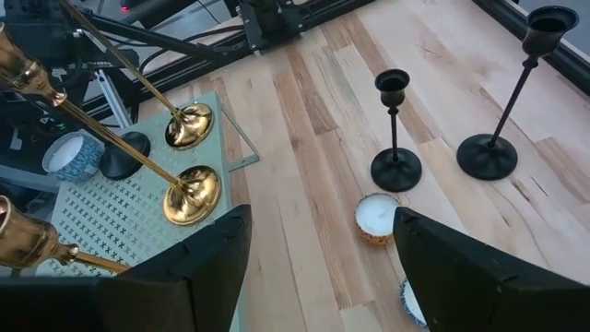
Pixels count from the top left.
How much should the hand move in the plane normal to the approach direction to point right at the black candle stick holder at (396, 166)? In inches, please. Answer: Right 5.0 inches; down 3.4 inches.
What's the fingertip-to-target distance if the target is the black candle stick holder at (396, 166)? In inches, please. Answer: Around 12.8 inches.
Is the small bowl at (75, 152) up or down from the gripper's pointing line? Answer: Down.
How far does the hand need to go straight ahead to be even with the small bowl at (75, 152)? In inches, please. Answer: Around 9.5 inches.
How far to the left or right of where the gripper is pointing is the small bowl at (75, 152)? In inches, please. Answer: Left 10.8 inches.
